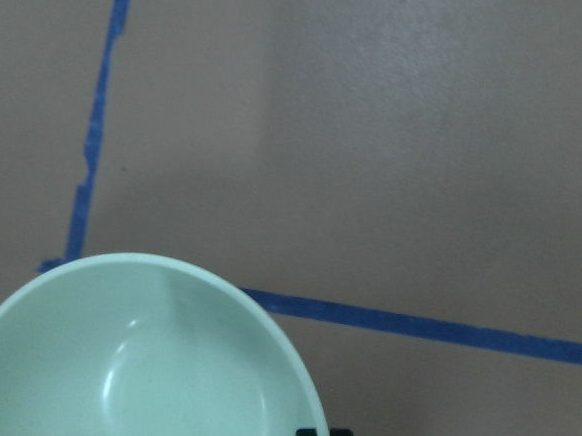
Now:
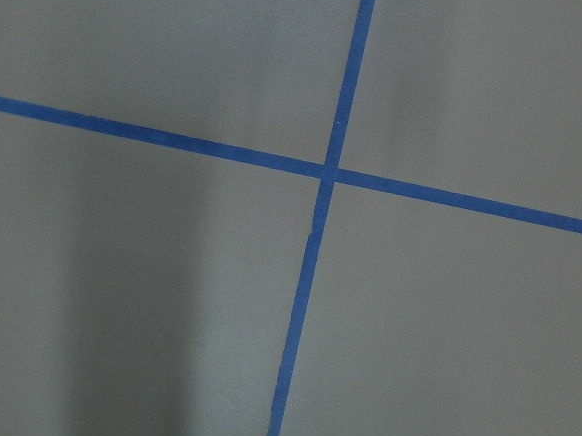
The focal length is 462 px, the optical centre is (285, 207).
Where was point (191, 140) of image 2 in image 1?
out of view
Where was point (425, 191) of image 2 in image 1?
out of view
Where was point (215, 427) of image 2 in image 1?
out of view
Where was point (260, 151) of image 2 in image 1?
out of view
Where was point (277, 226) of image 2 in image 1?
out of view
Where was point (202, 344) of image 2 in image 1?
out of view
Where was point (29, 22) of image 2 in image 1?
[440, 213]
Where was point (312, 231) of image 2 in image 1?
out of view
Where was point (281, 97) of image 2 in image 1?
out of view
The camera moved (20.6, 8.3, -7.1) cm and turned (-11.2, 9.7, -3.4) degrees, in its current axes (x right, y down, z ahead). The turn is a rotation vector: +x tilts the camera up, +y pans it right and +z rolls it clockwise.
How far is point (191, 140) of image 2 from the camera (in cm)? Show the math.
Match in image 1: out of view, so can't triangulate
Depth by eye ~ 31.5 cm
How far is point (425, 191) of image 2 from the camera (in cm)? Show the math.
Match in image 1: out of view, so can't triangulate
Depth by eye ~ 33.1 cm
